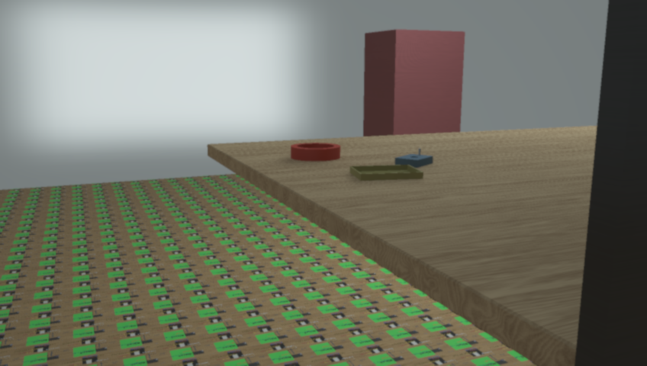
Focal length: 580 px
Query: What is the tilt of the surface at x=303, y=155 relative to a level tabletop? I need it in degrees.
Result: 90
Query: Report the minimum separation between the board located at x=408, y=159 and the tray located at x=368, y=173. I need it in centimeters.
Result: 3.8
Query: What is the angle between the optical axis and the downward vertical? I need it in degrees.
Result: 79
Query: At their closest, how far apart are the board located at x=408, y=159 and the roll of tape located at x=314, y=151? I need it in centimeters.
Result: 12.7
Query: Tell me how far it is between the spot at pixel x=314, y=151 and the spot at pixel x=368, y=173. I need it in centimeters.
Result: 17.1
